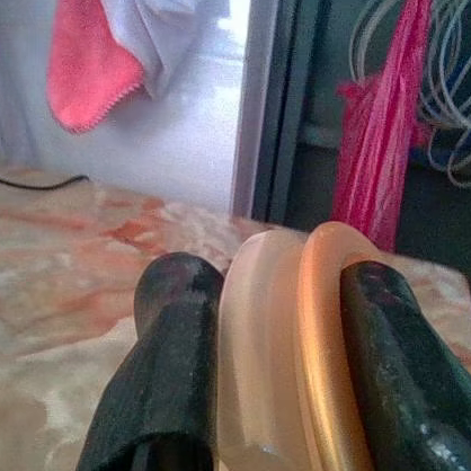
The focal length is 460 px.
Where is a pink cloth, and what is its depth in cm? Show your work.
Position in the image: (92, 72)
Edges: (54, 20), (109, 109)
Size in the image = √((109 - 54)² + (109 - 20)²) = 105 px
Actual size ≈ 11.3 cm
Depth = focal length · actual size / size in the image = 460 · 11.3 / 105 = 49.5 cm
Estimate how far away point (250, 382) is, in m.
0.072
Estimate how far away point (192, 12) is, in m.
0.497
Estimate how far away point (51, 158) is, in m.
0.662
